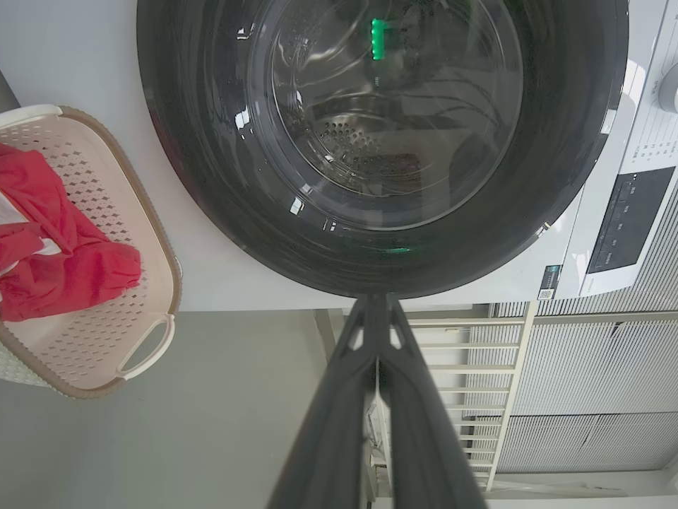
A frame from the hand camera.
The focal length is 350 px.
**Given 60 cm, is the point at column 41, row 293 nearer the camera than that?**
Yes

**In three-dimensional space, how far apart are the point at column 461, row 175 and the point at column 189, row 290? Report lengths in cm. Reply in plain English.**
Estimated: 43.5 cm.

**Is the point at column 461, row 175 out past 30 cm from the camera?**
Yes

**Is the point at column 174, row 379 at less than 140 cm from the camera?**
Yes

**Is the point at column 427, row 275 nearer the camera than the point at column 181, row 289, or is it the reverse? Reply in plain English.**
The point at column 427, row 275 is nearer the lens.

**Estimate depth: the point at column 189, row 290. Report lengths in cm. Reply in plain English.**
Approximately 56.0 cm.

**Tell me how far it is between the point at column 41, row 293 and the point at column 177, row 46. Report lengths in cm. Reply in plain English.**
Roughly 26.2 cm in a straight line.

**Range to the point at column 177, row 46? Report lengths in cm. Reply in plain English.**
Depth: 33.8 cm.

